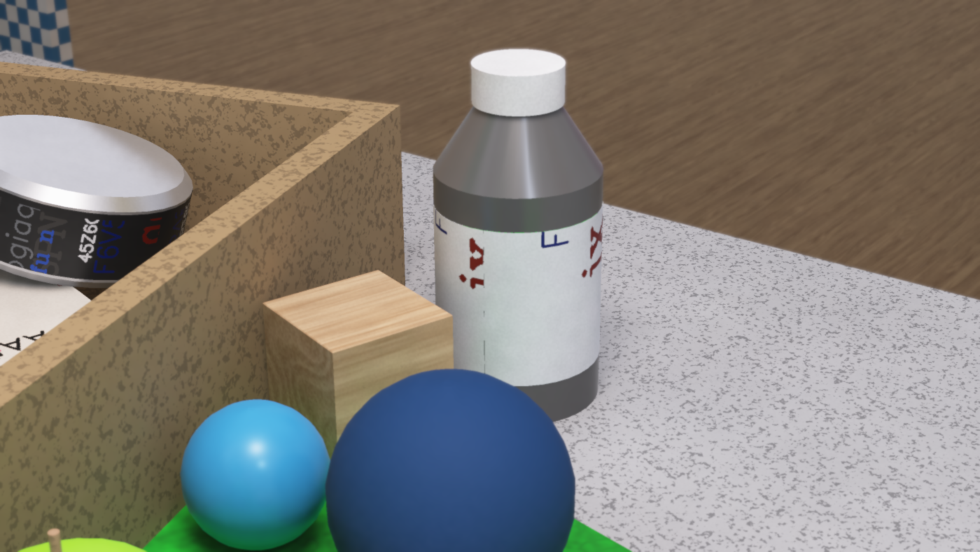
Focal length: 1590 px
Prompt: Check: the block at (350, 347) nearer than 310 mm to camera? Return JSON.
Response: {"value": false}

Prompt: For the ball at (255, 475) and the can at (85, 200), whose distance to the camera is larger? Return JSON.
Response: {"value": "can"}

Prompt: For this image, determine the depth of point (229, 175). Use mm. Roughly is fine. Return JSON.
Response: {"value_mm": 622}

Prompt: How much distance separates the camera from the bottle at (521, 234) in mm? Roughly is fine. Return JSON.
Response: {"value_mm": 499}

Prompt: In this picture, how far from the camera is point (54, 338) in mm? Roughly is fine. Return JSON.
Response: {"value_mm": 420}

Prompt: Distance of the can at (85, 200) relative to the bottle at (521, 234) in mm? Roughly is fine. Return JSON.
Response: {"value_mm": 155}

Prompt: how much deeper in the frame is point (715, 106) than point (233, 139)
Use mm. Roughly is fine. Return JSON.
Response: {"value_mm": 3232}

